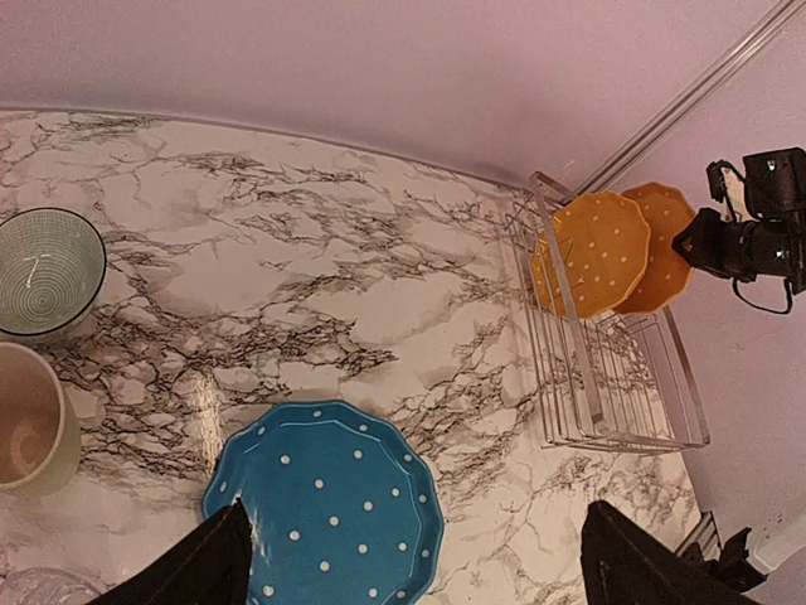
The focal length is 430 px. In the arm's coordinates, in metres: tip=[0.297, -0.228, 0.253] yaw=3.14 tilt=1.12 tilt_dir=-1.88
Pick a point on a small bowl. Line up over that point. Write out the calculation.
Small bowl: at (52, 248)
Going straight down, the gripper lands at: (242, 544)
Error right in the picture ≈ -0.214 m
Error up in the picture ≈ 0.187 m
Picture right, in the arm's axes = (cos(yaw), sin(yaw)) = (cos(3.14), sin(3.14)) = (-1.000, 0.002)
Picture up, in the arm's axes = (-sin(yaw), cos(yaw)) = (-0.002, -1.000)
Move = error right × picture right + error up × picture up = -0.214 × (-1.000, 0.002) + 0.187 × (-0.002, -1.000) = (0.214, -0.187) m
Goal = tip + move = (0.297, -0.228) + (0.214, -0.187) = (0.511, -0.415) m
Distance to move = √(0.214² + (-0.187)²) = 0.284 m
Lined up before the move (within 0.02 m)? 0.284 ≥ 0.02, so no
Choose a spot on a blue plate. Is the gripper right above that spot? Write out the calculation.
Blue plate: at (331, 484)
Going straight down, the gripper lands at: (242, 544)
Error right in the picture ≈ 0.066 m
Error up in the picture ≈ 0.057 m
Picture right, in the arm's axes = (cos(yaw), sin(yaw)) = (cos(3.14), sin(3.14)) = (-1.000, 0.002)
Picture up, in the arm's axes = (-sin(yaw), cos(yaw)) = (-0.002, -1.000)
Move = error right × picture right + error up × picture up = 0.066 × (-1.000, 0.002) + 0.057 × (-0.002, -1.000) = (-0.066, -0.057) m
Goal = tip + move = (0.297, -0.228) + (-0.066, -0.057) = (0.231, -0.285) m
Distance to move = √((-0.066)² + (-0.057)²) = 0.087 m
Lined up (within 0.02 m)? 0.087 ≥ 0.02, so no
